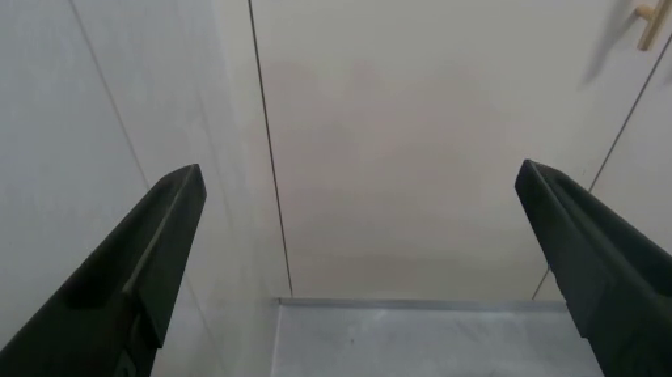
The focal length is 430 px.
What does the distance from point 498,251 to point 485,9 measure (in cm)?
36.0

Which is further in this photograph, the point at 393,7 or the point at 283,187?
the point at 283,187

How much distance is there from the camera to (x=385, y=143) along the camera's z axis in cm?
47.3

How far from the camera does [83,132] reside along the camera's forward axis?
0.631ft

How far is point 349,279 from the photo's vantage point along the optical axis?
0.660 m

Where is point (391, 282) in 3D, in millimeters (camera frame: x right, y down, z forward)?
(86, 147, 668)

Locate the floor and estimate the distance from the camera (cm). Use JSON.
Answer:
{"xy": [410, 347], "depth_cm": 76.0}

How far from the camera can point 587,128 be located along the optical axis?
461mm

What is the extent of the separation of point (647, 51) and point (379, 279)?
0.438m

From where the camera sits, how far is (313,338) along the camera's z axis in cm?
76.9

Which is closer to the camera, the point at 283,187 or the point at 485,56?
the point at 485,56

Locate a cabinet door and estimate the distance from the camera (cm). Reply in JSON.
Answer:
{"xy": [438, 152], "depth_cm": 48.3}

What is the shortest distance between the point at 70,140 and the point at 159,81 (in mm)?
83

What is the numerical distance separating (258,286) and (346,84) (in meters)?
0.316

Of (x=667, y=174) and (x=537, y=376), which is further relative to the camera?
(x=537, y=376)

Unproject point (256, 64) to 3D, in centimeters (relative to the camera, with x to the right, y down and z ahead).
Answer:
(-7.5, -11.6, 40.3)

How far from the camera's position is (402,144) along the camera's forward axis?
47.5cm

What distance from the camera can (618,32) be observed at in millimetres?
386

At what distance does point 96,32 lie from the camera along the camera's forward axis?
19.5 centimetres
